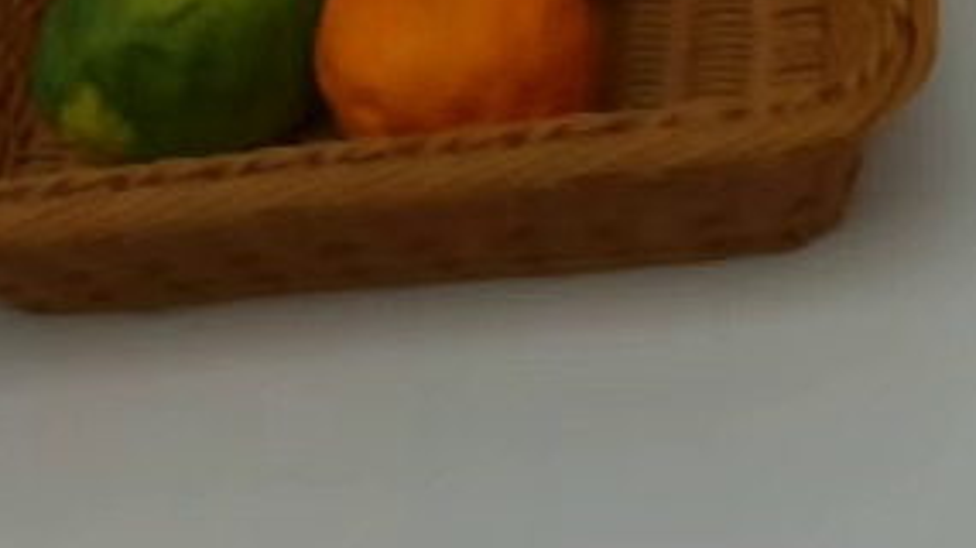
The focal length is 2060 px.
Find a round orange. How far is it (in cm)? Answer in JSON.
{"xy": [457, 22], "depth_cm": 53.0}
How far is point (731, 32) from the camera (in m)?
0.610
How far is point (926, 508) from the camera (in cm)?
48.4
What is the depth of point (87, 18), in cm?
53.9
